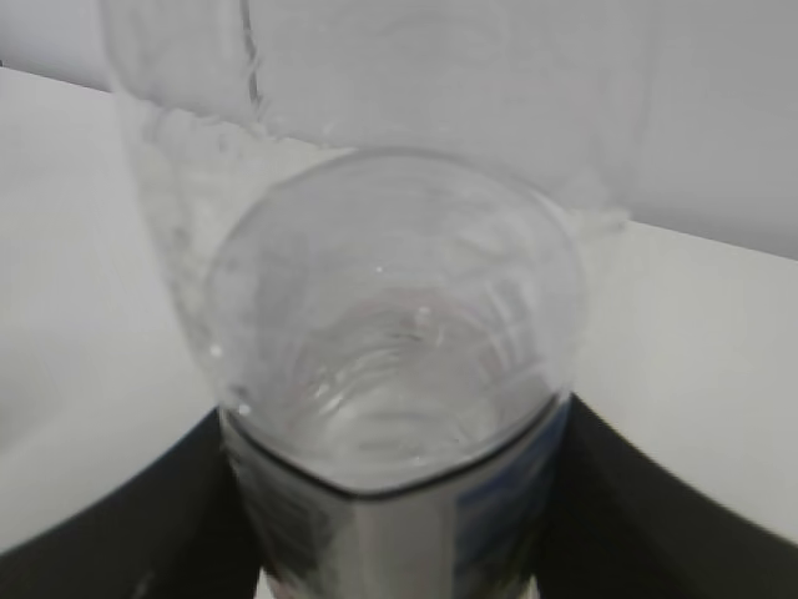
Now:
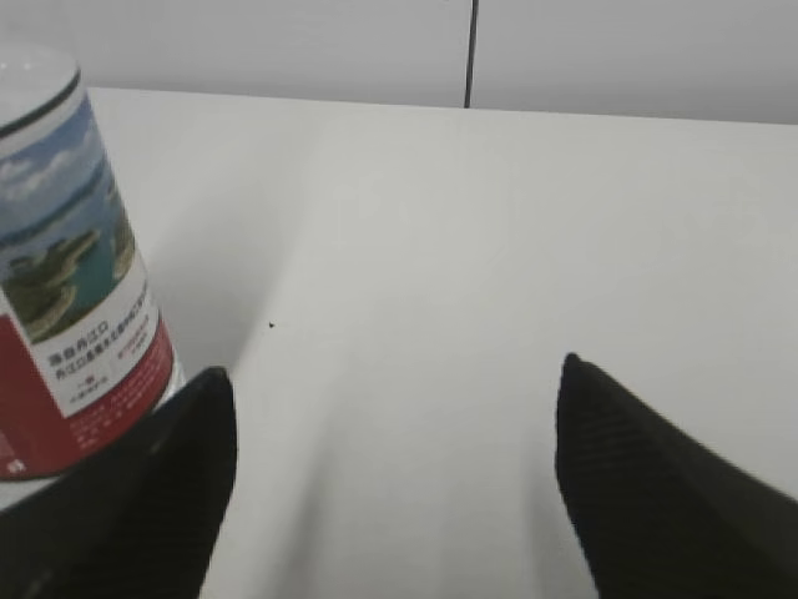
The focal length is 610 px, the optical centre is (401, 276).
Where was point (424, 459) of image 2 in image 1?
out of view
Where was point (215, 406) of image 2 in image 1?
on the gripper
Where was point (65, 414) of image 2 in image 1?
out of view
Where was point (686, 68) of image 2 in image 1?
out of view
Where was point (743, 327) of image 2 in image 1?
out of view
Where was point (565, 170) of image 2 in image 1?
out of view
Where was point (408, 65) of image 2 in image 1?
[766, 206]
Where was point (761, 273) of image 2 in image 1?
out of view
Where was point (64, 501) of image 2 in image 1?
on the gripper
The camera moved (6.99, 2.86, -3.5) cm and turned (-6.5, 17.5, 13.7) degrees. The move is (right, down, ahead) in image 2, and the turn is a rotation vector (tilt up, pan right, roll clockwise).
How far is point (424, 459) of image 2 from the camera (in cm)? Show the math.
Match in image 1: out of view, so can't triangulate
Depth ≈ 20.2 cm
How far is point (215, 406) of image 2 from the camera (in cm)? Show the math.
Match in image 1: it moves with the camera, so can't triangulate
Depth ≈ 10.6 cm
